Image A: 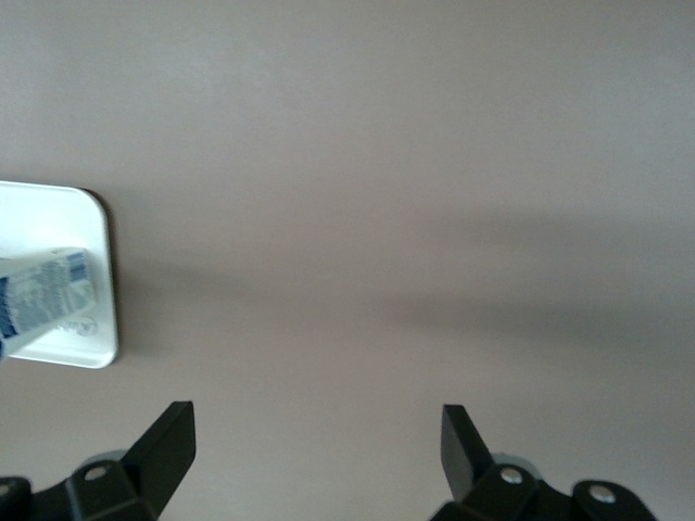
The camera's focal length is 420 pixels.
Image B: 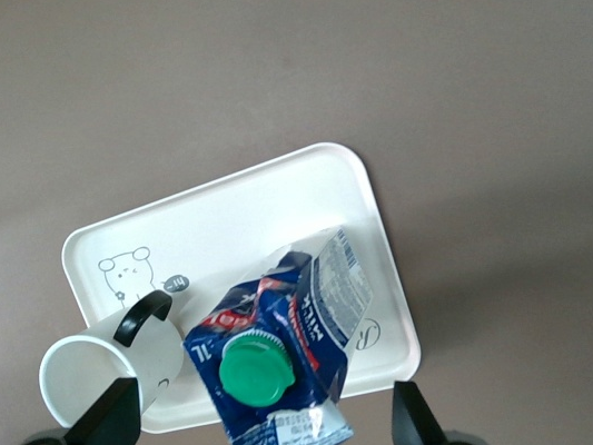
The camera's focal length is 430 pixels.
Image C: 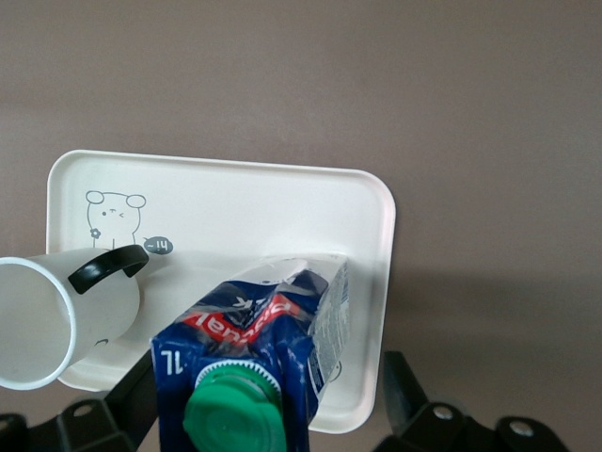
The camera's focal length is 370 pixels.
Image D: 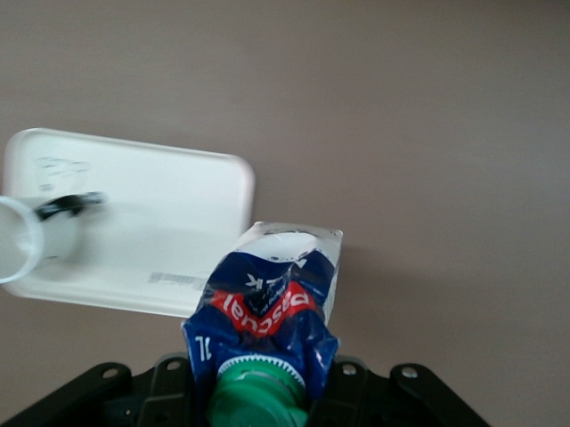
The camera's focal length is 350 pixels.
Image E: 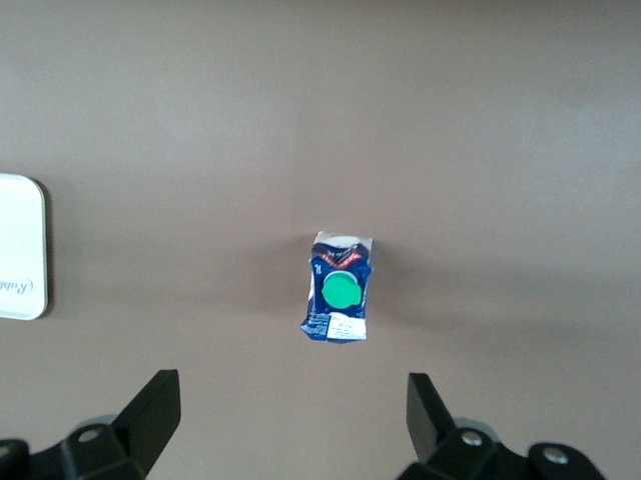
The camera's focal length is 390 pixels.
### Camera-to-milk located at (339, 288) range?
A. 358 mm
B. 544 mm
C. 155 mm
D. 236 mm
A

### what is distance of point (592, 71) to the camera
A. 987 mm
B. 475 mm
B

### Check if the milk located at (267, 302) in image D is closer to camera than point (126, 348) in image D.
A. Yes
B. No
A

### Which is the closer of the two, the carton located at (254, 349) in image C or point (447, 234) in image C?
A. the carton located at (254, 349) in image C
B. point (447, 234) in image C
A

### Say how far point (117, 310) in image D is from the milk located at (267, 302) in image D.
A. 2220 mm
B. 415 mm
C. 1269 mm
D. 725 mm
B

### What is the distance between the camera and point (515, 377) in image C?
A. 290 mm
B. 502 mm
A

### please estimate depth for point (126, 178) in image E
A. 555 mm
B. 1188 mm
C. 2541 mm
A

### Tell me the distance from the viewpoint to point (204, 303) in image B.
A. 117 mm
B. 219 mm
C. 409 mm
C

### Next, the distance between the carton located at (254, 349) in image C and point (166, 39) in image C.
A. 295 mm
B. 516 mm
A

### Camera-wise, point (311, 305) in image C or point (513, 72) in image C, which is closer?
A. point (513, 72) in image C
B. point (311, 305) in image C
B

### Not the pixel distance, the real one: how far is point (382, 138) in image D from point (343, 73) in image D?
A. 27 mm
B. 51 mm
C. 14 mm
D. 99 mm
D

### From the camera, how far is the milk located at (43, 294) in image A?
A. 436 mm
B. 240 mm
A

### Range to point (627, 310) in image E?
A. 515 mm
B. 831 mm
A

